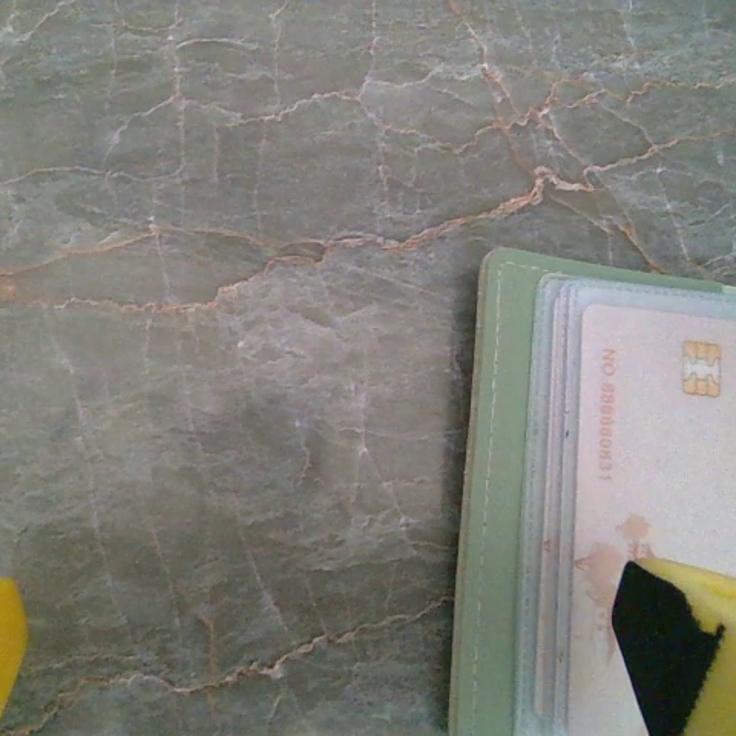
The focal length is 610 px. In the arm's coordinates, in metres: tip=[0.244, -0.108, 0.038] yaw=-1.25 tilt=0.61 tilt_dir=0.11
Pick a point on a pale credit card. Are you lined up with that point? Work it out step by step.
Pale credit card: pixel (693, 417)
Where the gripper would land if it went straight down: (297, 559)
Error right in the picture ≈ 0.081 m
Error up in the picture ≈ 0.029 m
Picture right, in the arm's axes = (cos(yaw), sin(yaw)) = (cos(-1.25), sin(-1.25)) = (0.315, -0.949)
Picture up, in the arm's axes = (-sin(yaw), cos(yaw)) = (0.949, 0.315)
Move = error right × picture right + error up × picture up = 0.081 × (0.315, -0.949) + 0.029 × (0.949, 0.315) = (0.053, -0.068) m
New position = tip + move = (0.244, -0.108) + (0.053, -0.068) = (0.297, -0.176) m
Distance to move = √(0.053² + (-0.068)²) = 0.086 m
Lined up (within 0.02 m)? 0.086 ≥ 0.02, so no
